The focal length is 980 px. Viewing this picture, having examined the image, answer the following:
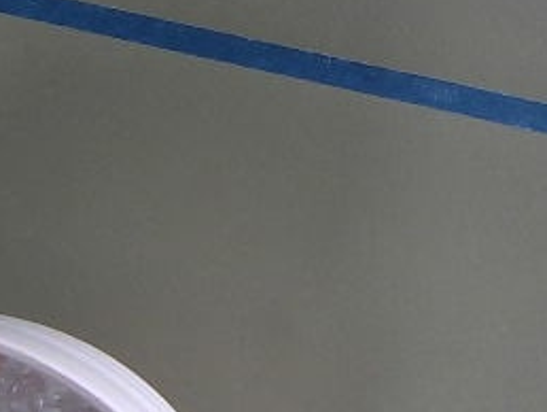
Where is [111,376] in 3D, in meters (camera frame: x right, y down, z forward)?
(-0.044, 0.046, 0.280)

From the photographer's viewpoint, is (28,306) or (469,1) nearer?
(469,1)

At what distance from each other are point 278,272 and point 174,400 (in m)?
0.06

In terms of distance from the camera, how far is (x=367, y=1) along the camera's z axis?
0.33 metres

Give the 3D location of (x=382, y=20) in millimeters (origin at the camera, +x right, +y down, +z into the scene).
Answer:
(37, -63, 330)

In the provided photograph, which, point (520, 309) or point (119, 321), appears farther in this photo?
point (119, 321)

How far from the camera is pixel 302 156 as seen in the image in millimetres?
341

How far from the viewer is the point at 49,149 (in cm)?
35.5

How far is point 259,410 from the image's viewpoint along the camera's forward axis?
0.35m

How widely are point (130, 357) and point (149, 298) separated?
0.073ft

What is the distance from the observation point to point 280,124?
340 mm

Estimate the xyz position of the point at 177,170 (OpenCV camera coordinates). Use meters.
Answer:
(-0.033, -0.012, 0.348)

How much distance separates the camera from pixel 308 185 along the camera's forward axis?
34.2 cm

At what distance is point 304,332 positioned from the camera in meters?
0.35

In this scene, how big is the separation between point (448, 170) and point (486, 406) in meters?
0.08

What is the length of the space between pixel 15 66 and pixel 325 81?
0.359 ft

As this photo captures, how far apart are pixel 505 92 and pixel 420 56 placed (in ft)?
0.10

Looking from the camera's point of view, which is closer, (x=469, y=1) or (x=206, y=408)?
(x=469, y=1)

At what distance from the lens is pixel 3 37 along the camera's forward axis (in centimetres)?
35.2

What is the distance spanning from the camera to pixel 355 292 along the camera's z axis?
34.4cm

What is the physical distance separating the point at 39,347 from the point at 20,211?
0.10 m
